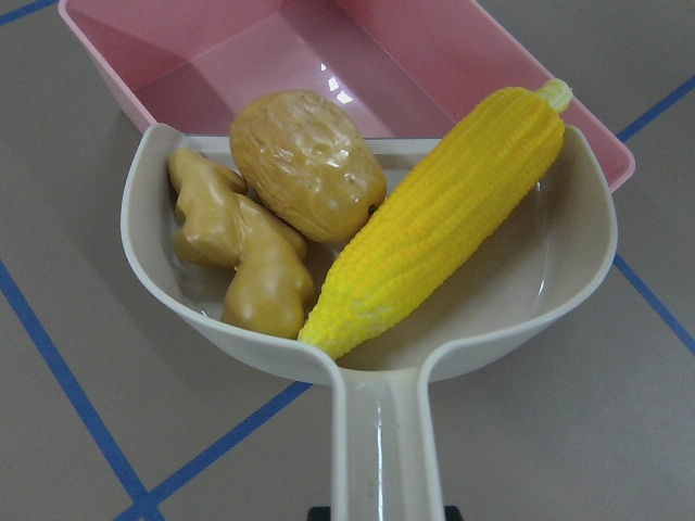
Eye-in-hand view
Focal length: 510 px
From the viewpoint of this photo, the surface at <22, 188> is 38 centimeters away.
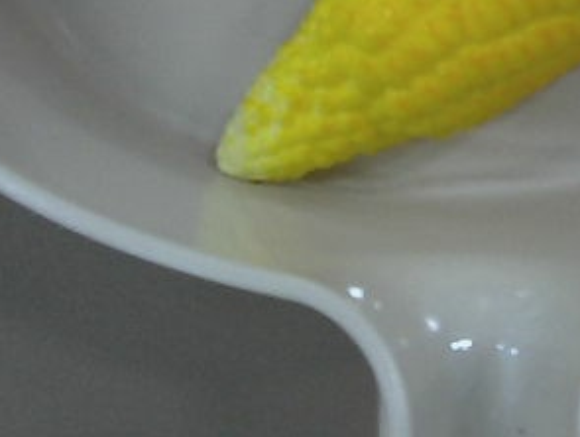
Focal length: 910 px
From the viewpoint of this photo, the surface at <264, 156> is 18 centimeters away.
